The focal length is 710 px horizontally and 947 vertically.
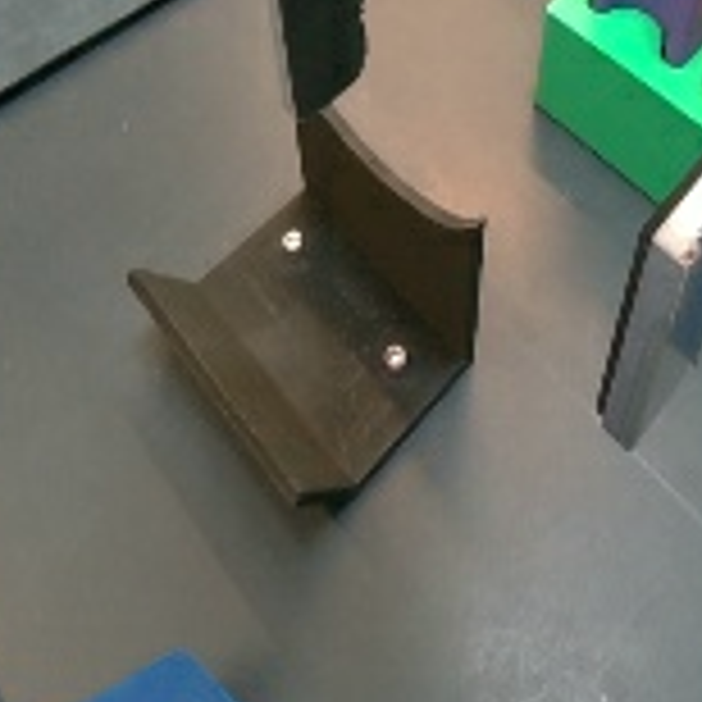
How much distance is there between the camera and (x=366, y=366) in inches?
13.24

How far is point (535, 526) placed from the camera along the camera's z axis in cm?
30.1

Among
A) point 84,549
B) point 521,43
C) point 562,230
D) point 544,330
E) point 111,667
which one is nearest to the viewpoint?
point 111,667

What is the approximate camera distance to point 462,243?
0.29 metres

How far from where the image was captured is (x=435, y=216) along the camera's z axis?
30.1 centimetres

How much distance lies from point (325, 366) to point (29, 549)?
139 millimetres

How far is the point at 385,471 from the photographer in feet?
1.05

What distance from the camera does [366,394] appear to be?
0.33m

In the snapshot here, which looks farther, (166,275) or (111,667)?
(166,275)

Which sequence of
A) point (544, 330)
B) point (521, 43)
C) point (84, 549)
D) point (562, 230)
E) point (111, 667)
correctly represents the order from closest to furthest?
point (111, 667), point (84, 549), point (544, 330), point (562, 230), point (521, 43)

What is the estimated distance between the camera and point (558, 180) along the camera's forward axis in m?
0.39

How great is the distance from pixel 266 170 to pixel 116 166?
0.09 meters

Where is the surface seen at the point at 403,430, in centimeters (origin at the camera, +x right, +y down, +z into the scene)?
(2.4, 2.7, 32.1)

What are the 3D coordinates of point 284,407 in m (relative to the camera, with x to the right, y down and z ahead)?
(-0.029, 0.019, 0.325)

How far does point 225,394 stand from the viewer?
0.30 meters

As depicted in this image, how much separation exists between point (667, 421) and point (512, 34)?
0.23m

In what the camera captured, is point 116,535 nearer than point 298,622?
No

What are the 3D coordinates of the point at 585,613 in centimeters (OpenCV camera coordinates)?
(9.7, 8.1, 28.3)

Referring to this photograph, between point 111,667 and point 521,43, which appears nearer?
point 111,667

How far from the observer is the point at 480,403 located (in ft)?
1.08

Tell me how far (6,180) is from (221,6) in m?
0.16

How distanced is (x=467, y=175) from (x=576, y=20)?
0.09 meters

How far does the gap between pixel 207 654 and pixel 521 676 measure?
0.12 m
